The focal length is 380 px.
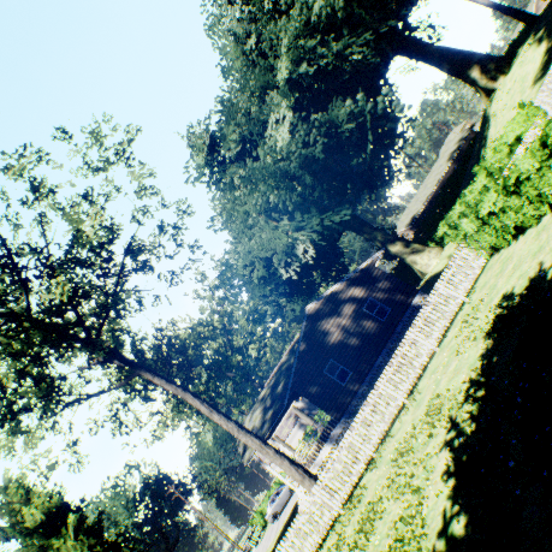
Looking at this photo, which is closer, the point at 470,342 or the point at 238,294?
the point at 470,342

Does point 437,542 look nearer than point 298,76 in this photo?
Yes

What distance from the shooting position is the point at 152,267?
788 inches

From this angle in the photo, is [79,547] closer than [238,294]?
Yes

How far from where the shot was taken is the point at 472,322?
14.3m

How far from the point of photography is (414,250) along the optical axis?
3649 centimetres

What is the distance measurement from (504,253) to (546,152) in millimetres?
5722

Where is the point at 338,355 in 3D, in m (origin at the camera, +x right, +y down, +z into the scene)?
(4.07, 5.28, 26.11)

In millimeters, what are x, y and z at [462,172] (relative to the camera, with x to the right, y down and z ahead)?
(25421, -14269, 55831)

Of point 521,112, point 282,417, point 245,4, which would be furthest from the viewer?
point 245,4

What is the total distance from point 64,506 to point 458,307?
2484 cm

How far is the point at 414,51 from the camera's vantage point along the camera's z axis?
3734 cm

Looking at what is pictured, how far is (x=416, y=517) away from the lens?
8840mm

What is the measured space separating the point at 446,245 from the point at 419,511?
30.1 metres

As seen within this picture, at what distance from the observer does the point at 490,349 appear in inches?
432

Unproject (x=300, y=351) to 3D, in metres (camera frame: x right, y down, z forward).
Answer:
(1.55, 5.14, 26.40)

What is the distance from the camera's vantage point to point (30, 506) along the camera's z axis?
70.9 ft

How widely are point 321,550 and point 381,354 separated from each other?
43.3 ft

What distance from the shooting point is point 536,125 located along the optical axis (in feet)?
62.5

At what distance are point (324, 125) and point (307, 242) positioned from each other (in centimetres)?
912

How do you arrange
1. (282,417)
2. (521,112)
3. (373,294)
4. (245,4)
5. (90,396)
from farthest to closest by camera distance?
(245,4) → (282,417) → (373,294) → (521,112) → (90,396)

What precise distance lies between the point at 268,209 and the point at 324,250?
6594 mm

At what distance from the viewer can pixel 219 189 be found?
138 ft
